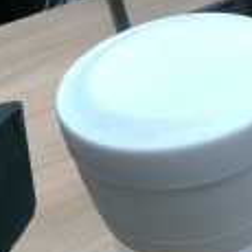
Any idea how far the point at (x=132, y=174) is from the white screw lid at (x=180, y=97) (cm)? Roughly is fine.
about 2 cm

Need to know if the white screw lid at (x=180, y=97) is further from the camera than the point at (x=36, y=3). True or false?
false

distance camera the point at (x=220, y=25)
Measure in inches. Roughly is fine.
about 5 in

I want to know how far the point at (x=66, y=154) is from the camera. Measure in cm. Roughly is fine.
about 32 cm

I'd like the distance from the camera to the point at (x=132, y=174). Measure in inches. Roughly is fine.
about 4 in

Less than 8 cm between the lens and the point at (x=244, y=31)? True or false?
false

